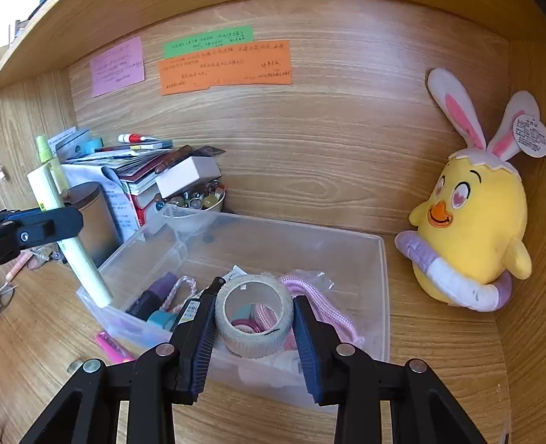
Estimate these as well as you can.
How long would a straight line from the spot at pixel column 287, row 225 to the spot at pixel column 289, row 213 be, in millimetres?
138 mm
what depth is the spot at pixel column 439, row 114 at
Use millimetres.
253 mm
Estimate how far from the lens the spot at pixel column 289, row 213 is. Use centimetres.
39.4 cm
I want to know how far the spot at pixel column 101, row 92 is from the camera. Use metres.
0.348 m
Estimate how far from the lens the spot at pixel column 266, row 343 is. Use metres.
0.096 m
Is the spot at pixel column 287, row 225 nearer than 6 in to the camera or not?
no
